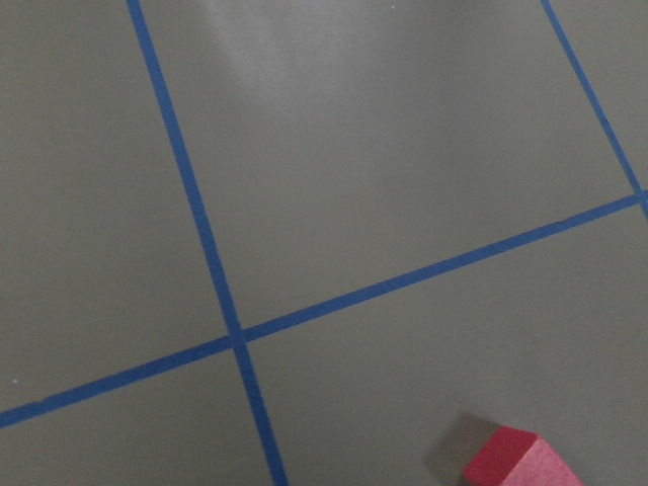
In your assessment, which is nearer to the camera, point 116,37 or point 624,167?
point 116,37

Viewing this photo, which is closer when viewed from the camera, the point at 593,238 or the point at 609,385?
the point at 609,385

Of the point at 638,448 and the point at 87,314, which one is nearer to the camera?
the point at 87,314

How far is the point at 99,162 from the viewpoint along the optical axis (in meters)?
0.358

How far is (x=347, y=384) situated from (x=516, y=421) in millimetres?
145

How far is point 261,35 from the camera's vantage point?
1.347 feet

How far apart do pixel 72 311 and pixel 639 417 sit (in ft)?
1.536

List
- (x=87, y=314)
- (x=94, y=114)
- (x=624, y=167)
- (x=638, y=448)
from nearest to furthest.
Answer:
1. (x=87, y=314)
2. (x=94, y=114)
3. (x=638, y=448)
4. (x=624, y=167)

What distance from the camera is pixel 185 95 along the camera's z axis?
38.4cm

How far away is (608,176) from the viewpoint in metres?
0.454

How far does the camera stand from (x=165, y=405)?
331mm

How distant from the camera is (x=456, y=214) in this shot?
0.411 meters

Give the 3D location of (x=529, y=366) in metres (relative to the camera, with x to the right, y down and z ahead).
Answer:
(0.172, 0.101, 0.394)

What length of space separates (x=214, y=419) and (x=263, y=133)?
22.7 centimetres

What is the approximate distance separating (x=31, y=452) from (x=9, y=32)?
1.028 feet

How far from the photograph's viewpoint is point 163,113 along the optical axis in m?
0.377

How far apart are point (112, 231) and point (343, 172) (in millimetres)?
187

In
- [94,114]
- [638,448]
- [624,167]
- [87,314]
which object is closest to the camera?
[87,314]

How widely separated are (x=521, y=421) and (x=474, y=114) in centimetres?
27.2

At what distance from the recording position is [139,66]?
0.382 m

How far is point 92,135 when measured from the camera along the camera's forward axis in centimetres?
36.2

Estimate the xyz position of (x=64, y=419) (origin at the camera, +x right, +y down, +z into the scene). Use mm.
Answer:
(-175, 118, 316)

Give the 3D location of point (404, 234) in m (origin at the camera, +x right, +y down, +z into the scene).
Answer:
(0.068, -0.009, 0.397)
